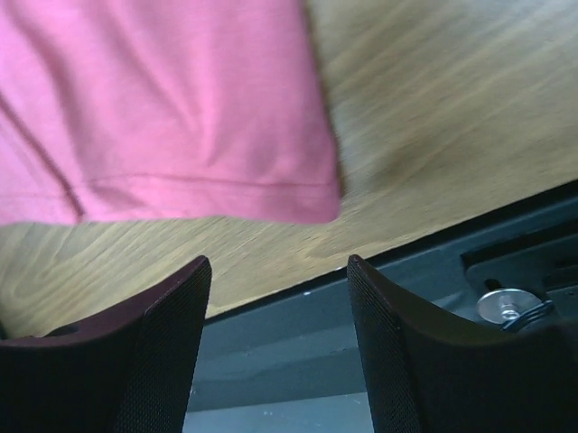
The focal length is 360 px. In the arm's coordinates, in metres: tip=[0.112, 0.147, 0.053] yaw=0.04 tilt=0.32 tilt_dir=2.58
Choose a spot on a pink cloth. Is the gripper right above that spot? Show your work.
Pink cloth: pixel (147, 108)
Going straight down, the gripper lands at: (301, 204)
Gap right in the image ≈ -0.074 m
Gap up in the image ≈ 0.045 m
Image right, in the arm's axes = (cos(yaw), sin(yaw)) = (cos(0.04), sin(0.04)) = (0.999, 0.040)
Image up, in the arm's axes = (-sin(yaw), cos(yaw)) = (-0.040, 0.999)
Move = gap right × image right + gap up × image up = -0.074 × (0.999, 0.040) + 0.045 × (-0.040, 0.999) = (-0.076, 0.042) m
New position = tip + move = (0.112, 0.147) + (-0.076, 0.042) = (0.036, 0.189) m
Length of the move = √((-0.076)² + 0.042²) = 0.087 m
Lined up (within 0.02 m)? 0.087 ≥ 0.02, so no
